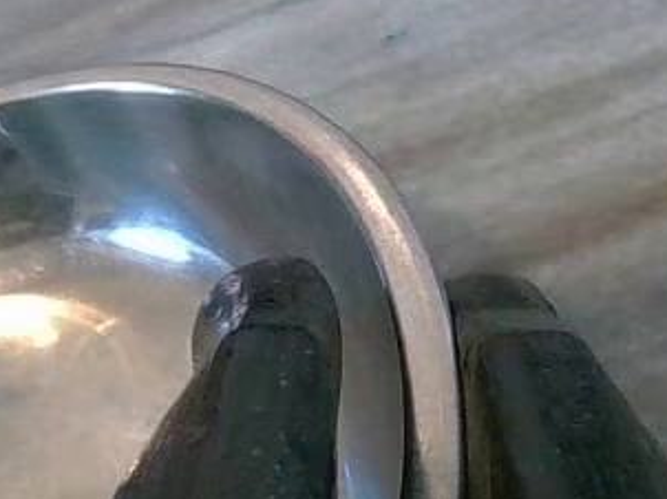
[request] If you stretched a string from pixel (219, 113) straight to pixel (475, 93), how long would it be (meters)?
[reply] 0.043
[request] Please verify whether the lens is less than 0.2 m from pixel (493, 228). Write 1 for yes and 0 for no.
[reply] 1
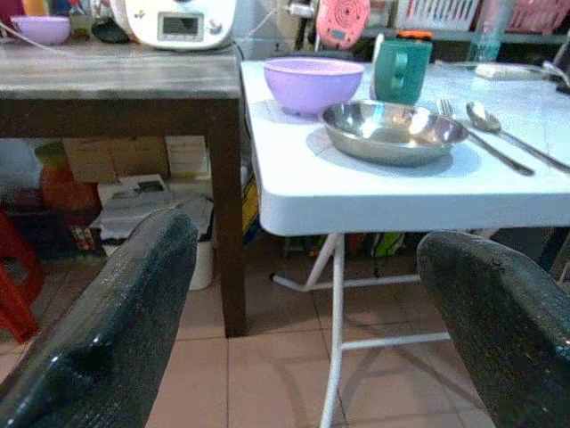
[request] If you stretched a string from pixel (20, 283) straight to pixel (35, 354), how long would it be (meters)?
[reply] 1.274
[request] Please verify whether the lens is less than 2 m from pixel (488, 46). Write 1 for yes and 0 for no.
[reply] 1
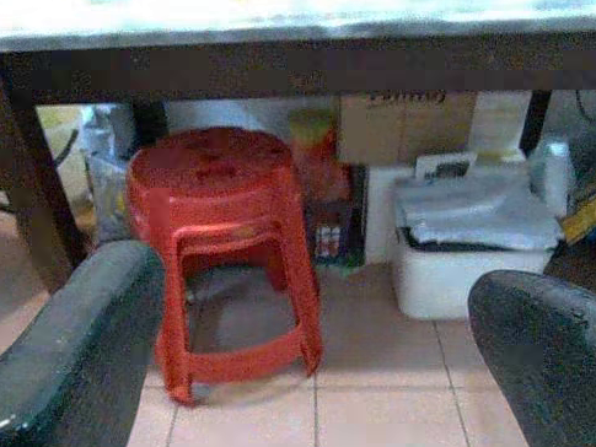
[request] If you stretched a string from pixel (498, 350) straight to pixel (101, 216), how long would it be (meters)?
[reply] 1.258
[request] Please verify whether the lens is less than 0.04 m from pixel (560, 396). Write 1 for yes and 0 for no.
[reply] 0
